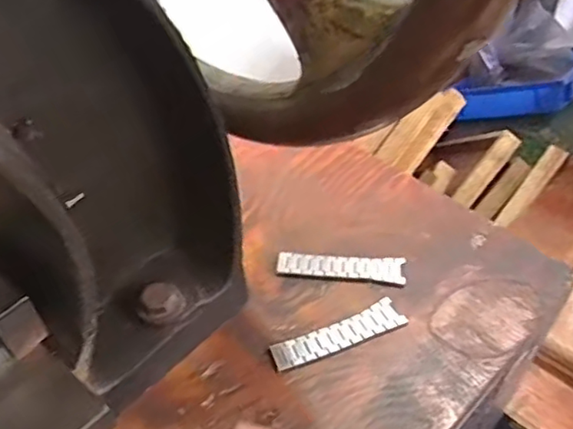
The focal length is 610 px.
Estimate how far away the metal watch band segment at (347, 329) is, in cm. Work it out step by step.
Opposite edges: (272, 361), (396, 310)
Actual span ≈ 8.9 cm
Apparent span = √((396 - 272)² + (361 - 310)²) = 134 px
Distance = focal length · actual span / apparent span = 610 · 8.9 / 134 = 40.5 cm
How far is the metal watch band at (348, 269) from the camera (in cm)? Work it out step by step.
Opposite edges: (275, 265), (403, 272)
Actual span ≈ 9.2 cm
Apparent span = √((403 - 275)² + (272 - 265)²) = 128 px
Distance = focal length · actual span / apparent span = 610 · 9.2 / 128 = 43.8 cm
